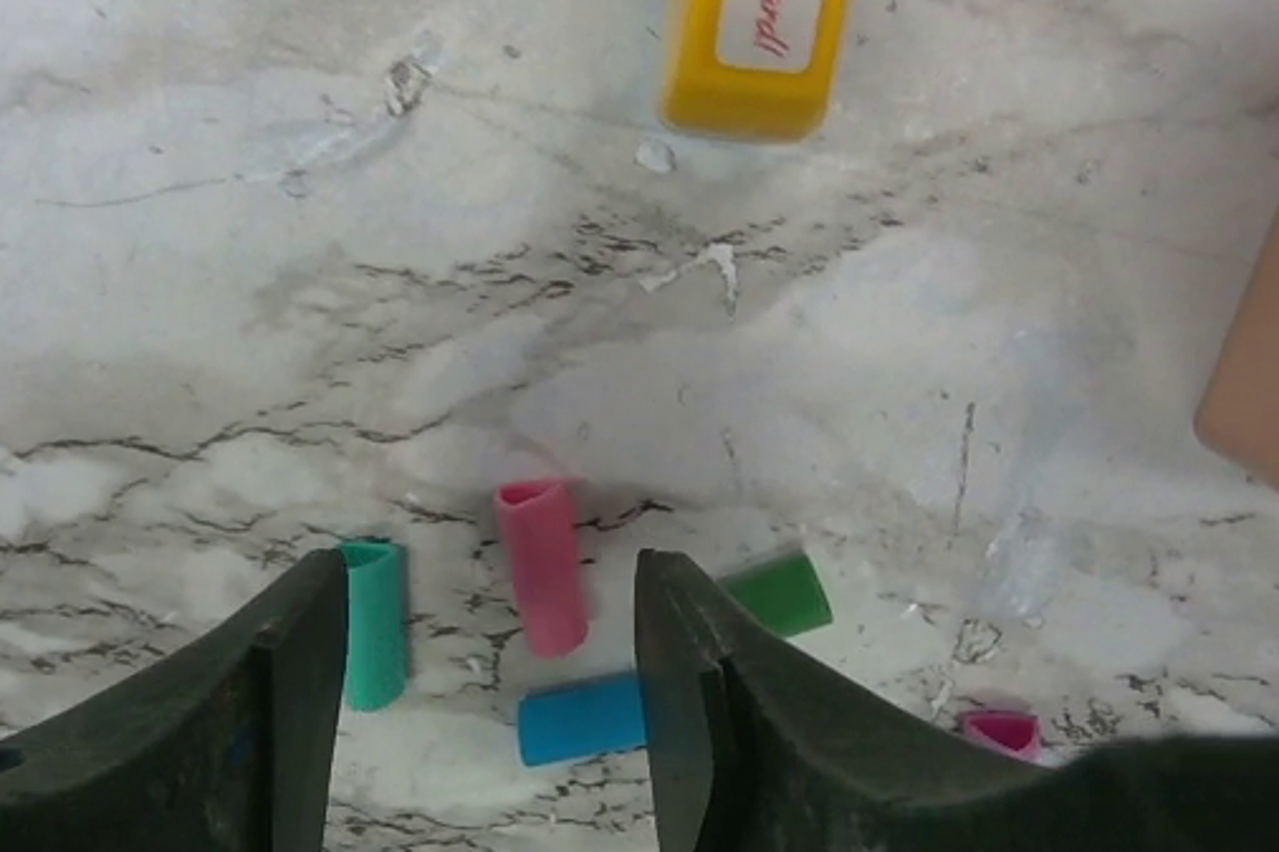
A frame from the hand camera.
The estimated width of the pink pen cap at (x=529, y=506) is 1.2 cm.
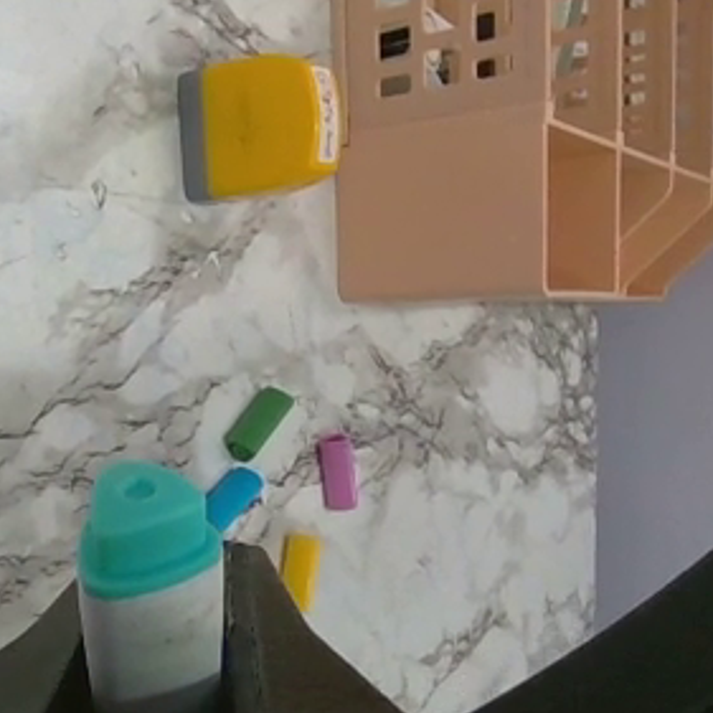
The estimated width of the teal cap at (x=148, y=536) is 1.2 cm.
